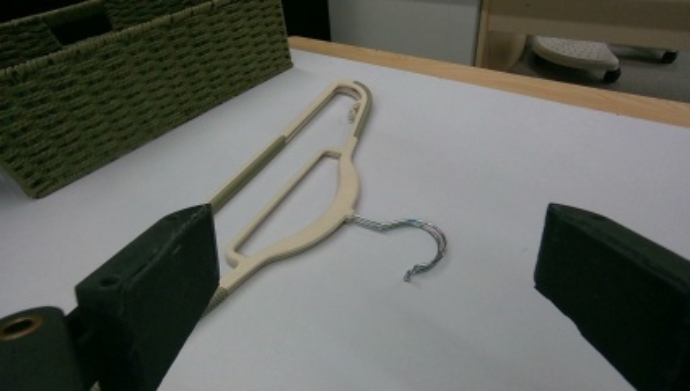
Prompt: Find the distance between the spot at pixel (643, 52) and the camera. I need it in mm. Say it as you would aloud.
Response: one thousand seven hundred sixteen millimetres

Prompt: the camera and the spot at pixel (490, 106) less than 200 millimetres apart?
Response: no

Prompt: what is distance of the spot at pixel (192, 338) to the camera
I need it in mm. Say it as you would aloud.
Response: two hundred twenty-eight millimetres

